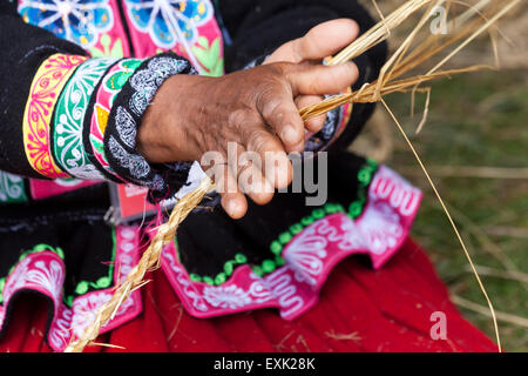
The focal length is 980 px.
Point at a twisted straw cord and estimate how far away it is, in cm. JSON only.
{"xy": [142, 264], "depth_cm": 75.0}
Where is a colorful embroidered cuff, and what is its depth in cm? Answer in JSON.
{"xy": [132, 121], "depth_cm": 75.1}
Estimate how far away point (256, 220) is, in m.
0.97
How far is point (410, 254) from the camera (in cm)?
107.1
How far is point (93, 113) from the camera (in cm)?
77.4
